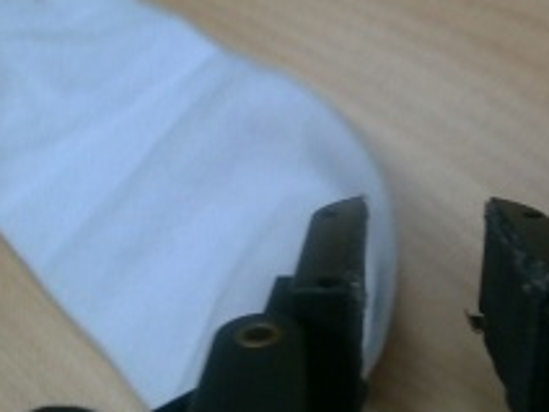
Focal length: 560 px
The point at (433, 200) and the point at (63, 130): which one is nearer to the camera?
the point at (433, 200)
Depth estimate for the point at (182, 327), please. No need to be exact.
roughly 6 in
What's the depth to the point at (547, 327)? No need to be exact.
roughly 3 in
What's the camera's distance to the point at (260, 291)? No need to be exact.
roughly 5 in
